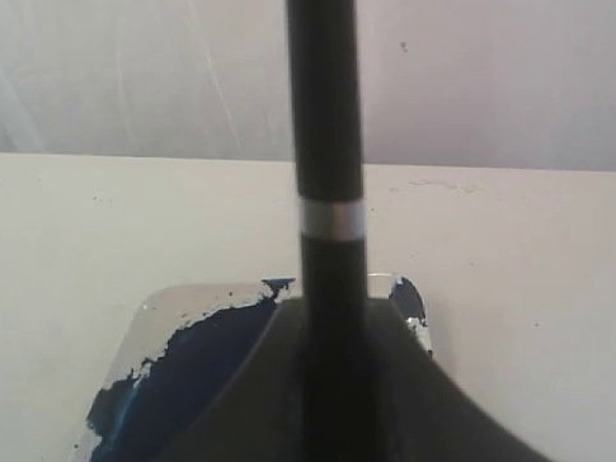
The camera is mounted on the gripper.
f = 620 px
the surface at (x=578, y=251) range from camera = 526 millimetres
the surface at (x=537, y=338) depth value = 467 millimetres
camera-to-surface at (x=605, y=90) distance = 599 millimetres
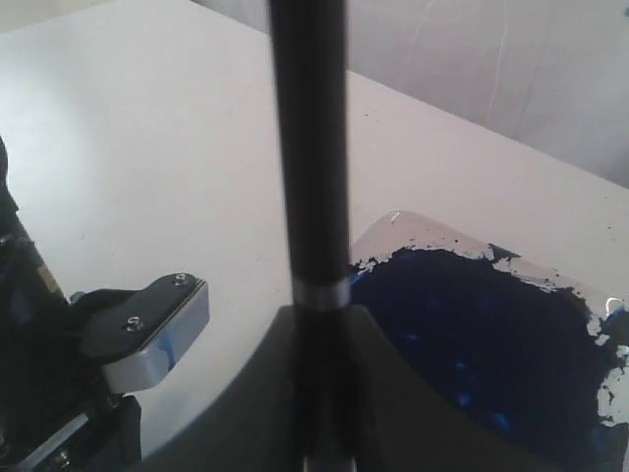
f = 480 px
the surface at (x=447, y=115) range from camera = 663 millimetres
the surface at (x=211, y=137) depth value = 634 millimetres
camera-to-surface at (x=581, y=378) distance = 357 millimetres
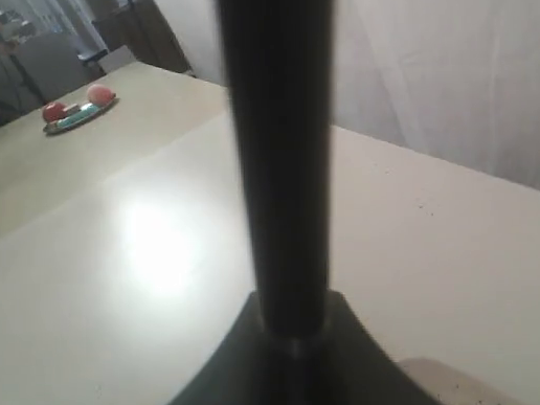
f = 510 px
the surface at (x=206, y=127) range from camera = 1106 millimetres
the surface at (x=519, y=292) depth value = 410 millimetres
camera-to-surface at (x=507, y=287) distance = 419 millimetres
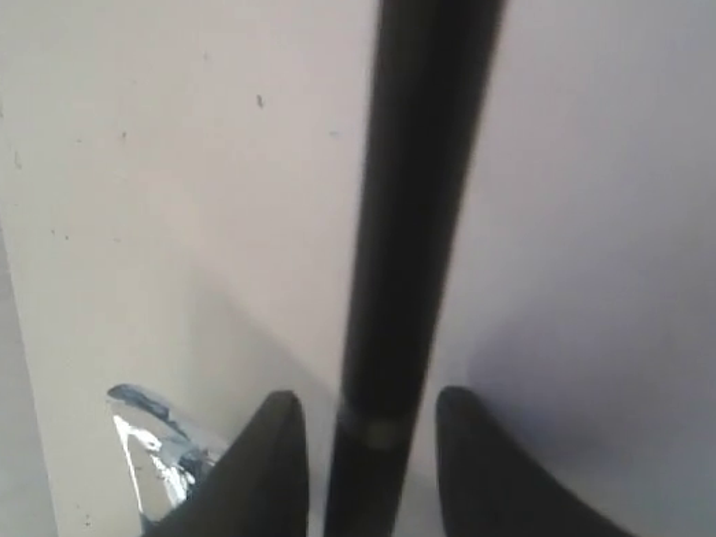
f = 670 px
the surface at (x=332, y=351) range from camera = 145 millimetres
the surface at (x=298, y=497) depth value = 107 millimetres
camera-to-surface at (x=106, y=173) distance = 215 millimetres
